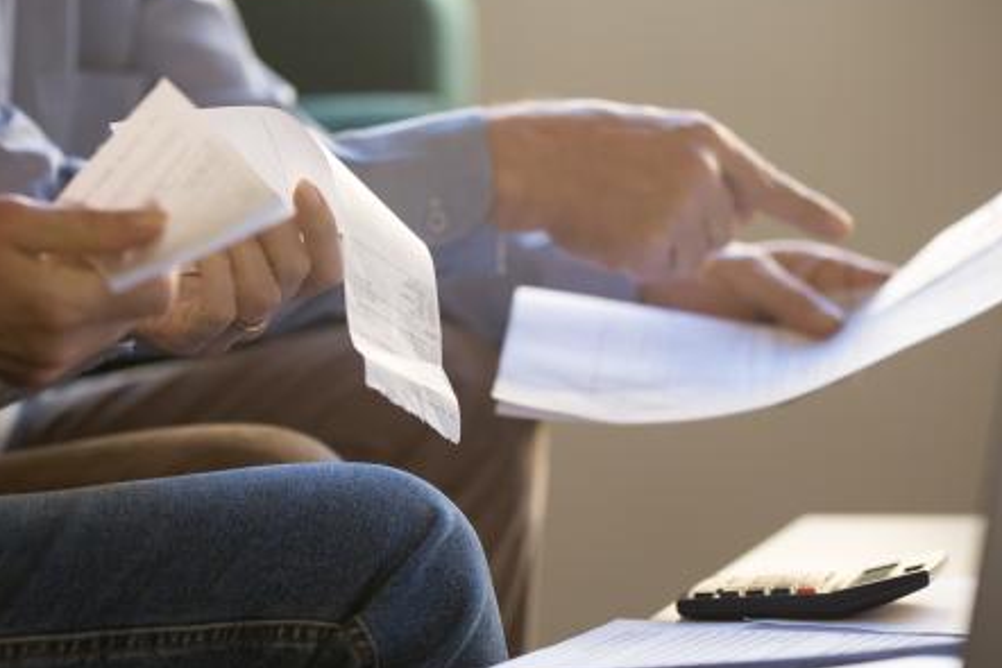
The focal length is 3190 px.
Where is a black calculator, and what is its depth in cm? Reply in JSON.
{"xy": [808, 592], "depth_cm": 137.9}
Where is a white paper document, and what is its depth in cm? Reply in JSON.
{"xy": [753, 356], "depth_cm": 169.3}
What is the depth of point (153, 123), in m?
1.19
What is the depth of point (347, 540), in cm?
129.5
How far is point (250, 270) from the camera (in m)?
1.33
